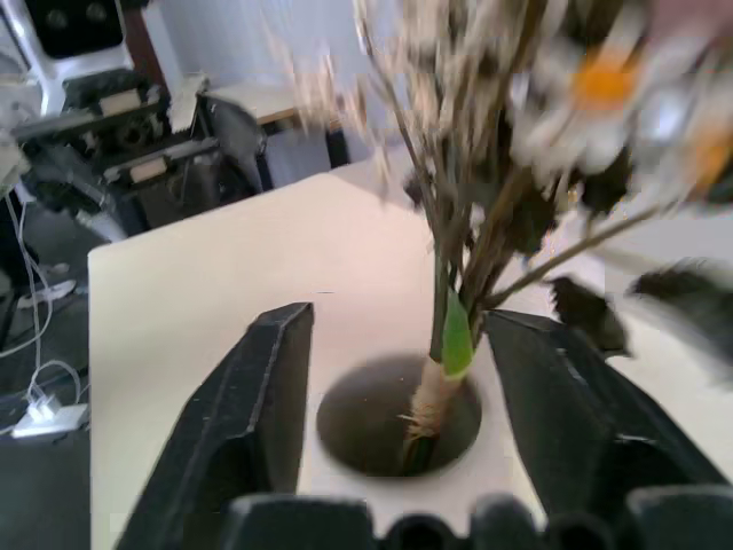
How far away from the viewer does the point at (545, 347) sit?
3.0 inches
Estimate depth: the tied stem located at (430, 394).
6.1 inches
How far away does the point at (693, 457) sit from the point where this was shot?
2.6 inches
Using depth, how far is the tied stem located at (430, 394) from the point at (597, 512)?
3.4 inches
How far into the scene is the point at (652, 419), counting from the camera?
2.6 inches
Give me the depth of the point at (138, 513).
2.4 inches
